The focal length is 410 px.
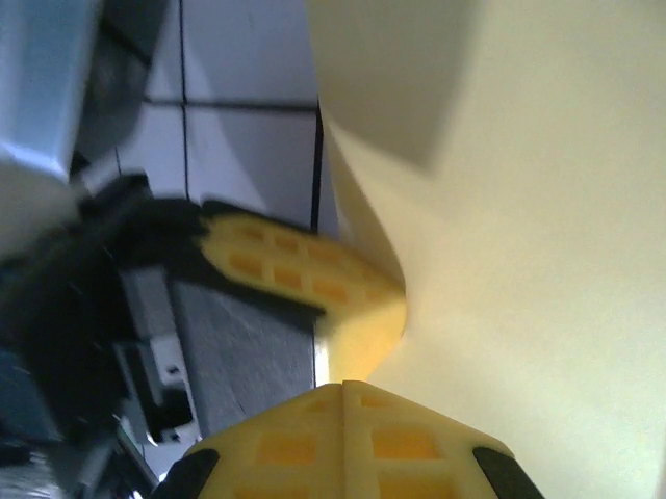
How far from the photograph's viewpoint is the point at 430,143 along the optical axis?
0.114 meters

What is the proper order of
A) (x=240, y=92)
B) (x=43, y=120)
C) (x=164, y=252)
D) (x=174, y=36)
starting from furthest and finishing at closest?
(x=174, y=36)
(x=240, y=92)
(x=164, y=252)
(x=43, y=120)

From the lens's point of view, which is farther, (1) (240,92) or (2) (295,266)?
(1) (240,92)

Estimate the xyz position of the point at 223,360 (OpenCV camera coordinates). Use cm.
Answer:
(-2.6, 2.5, 9.8)

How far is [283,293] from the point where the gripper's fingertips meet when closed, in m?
0.029

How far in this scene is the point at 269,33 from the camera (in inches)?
6.03

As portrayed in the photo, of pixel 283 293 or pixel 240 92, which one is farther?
pixel 240 92

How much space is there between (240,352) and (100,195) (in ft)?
0.250

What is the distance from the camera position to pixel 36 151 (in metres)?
0.079

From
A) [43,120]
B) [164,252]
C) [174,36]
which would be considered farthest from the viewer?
[174,36]

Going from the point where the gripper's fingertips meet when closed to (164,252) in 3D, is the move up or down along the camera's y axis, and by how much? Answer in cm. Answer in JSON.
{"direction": "up", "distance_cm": 3.5}

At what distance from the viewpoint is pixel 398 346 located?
13.5cm

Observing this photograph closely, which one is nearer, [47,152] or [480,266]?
[47,152]

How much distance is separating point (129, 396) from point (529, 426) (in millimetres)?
106

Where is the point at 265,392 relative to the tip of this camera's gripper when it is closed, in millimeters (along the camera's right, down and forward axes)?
(-19, 1, 11)

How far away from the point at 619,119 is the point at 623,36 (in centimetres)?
1.6

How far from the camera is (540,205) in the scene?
0.318 ft

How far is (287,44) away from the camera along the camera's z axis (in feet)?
0.483

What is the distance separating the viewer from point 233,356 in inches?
3.85

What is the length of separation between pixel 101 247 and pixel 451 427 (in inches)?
3.32

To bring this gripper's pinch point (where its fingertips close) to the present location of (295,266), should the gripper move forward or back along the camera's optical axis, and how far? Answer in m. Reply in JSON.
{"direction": "forward", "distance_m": 0.021}

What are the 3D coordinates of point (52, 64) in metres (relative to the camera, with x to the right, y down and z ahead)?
(-0.050, -0.034, 0.073)

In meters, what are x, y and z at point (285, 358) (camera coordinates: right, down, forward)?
(-0.011, 0.025, 0.100)

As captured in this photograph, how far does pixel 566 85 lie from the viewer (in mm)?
89

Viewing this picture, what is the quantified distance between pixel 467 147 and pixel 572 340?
0.054m

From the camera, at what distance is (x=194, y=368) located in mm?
98

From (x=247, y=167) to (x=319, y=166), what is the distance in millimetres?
46
